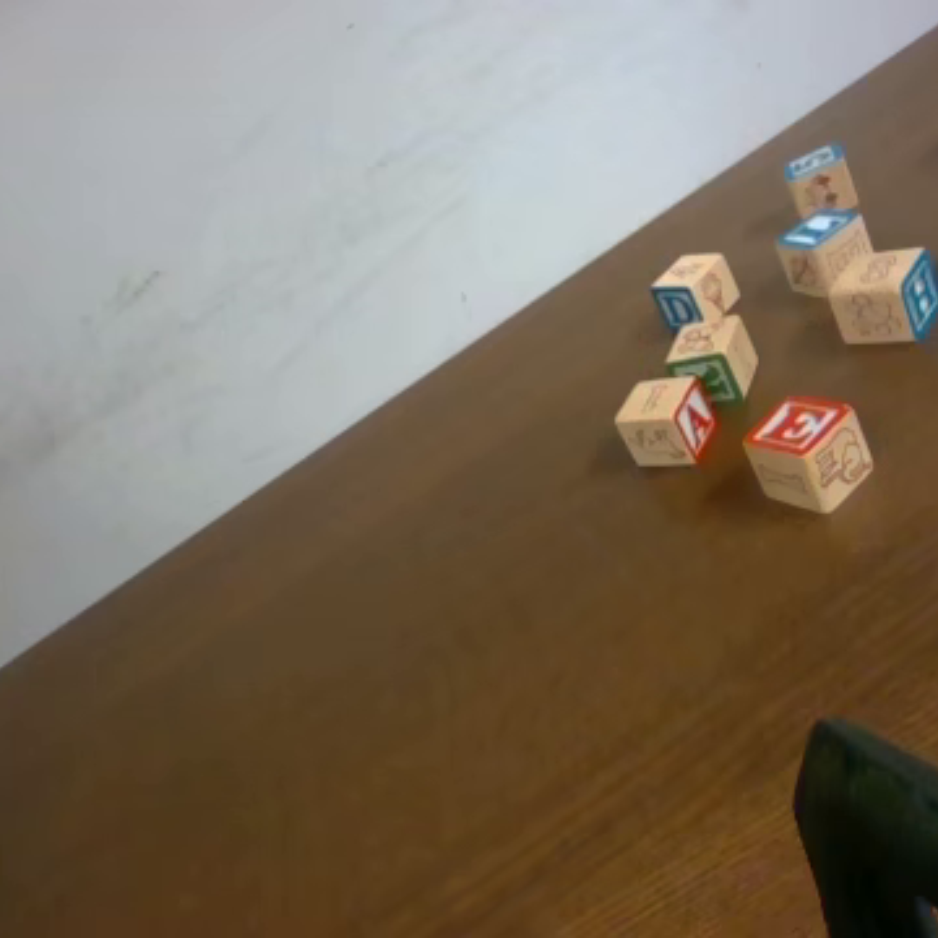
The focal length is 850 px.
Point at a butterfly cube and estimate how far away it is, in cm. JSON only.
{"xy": [809, 446], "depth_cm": 30.9}
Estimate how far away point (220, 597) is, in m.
0.545
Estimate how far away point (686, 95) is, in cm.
59.6
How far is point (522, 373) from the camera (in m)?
0.554
